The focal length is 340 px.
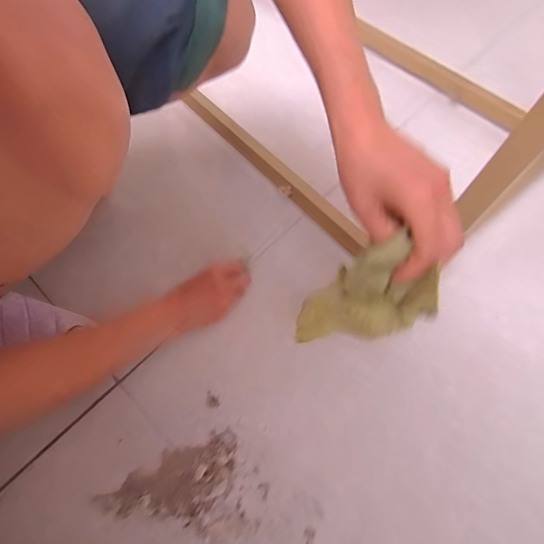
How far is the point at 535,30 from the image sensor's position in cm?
113.3

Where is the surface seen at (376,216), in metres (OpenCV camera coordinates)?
(0.076, -0.041, 0.248)

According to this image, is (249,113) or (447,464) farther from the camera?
(249,113)

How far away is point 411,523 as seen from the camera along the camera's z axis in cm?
35.4

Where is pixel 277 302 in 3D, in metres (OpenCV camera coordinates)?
(0.007, 0.043, 0.474)

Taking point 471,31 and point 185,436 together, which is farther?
point 471,31

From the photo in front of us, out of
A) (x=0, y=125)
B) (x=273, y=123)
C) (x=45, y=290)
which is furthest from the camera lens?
(x=273, y=123)

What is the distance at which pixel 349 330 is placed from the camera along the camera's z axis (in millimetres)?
311

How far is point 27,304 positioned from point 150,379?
6.70 inches

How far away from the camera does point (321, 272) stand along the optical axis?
0.485 meters

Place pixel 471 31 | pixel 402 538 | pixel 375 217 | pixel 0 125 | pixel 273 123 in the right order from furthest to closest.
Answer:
1. pixel 471 31
2. pixel 273 123
3. pixel 402 538
4. pixel 375 217
5. pixel 0 125

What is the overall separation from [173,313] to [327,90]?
30.6 cm

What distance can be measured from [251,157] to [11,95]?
428 mm

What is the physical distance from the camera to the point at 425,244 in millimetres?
235

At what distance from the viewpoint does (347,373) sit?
43.0 cm

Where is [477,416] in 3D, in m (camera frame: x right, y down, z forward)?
(0.247, 0.174, 0.408)

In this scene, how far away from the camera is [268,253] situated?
1.711 ft

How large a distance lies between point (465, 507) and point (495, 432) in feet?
0.303

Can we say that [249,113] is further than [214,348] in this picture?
Yes

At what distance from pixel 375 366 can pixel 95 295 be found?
1.323ft

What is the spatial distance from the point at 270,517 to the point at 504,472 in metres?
0.266

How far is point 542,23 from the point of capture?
1106mm

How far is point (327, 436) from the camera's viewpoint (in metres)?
0.396
